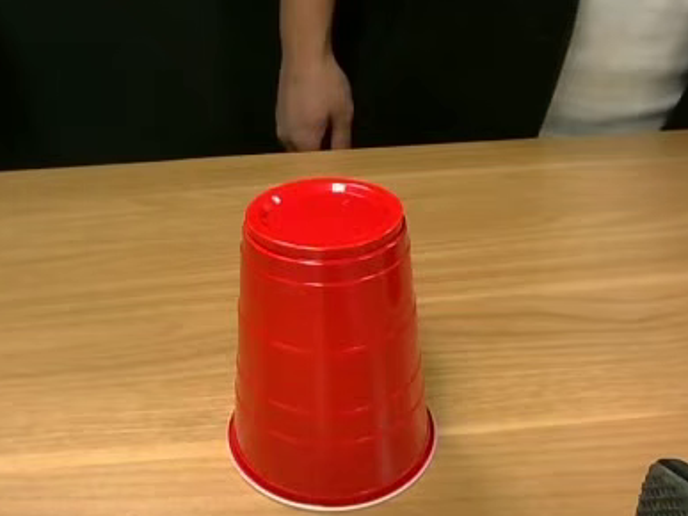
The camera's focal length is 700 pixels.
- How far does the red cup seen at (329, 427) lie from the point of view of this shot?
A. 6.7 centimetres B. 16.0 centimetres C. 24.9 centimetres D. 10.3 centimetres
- C.
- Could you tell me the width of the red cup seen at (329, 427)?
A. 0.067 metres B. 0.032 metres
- A.
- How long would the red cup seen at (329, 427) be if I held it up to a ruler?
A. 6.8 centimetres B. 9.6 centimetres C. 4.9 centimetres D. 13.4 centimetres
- D.
